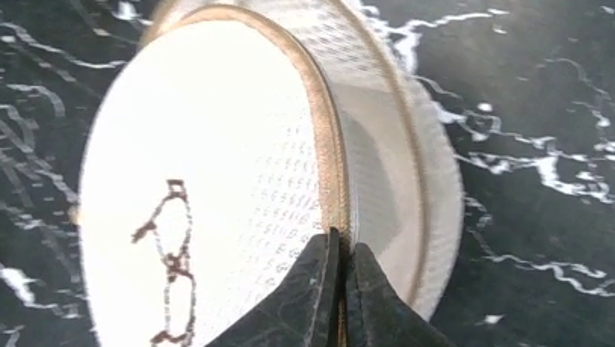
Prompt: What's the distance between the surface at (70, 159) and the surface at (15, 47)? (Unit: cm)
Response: 7.4 centimeters.

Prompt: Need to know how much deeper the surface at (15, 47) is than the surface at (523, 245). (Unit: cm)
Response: 9.7 centimeters.

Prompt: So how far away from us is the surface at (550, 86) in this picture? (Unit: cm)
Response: 28.2 centimeters.

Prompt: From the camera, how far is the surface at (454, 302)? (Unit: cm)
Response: 30.4 centimeters.

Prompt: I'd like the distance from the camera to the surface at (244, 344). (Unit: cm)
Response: 8.5 centimeters.

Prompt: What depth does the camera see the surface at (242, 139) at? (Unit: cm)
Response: 19.1 centimeters.

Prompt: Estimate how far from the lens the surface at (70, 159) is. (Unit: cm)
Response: 37.9 centimeters.

